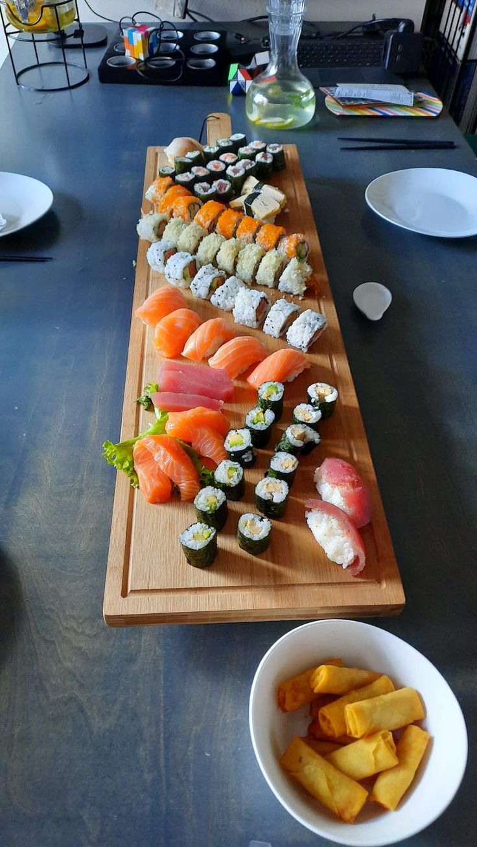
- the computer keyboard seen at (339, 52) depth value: 146 centimetres
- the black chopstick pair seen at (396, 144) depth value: 126 centimetres
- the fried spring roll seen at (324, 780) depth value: 57 centimetres
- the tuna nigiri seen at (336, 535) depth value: 71 centimetres
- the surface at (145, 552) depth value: 72 centimetres
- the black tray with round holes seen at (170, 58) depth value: 144 centimetres
